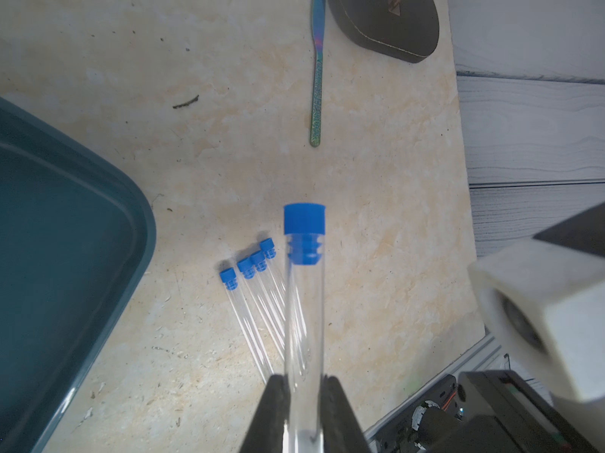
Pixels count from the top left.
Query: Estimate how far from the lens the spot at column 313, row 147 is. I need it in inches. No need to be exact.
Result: 13 inches
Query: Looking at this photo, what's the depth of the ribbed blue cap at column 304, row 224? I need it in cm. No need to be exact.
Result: 8 centimeters
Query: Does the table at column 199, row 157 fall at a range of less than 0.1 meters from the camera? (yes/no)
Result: no
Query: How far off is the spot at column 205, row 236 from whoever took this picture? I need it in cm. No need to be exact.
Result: 26 centimeters
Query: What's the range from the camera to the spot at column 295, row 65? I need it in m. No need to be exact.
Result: 0.33 meters
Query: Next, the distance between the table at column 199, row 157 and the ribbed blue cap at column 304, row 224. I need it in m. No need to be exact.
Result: 0.22 meters
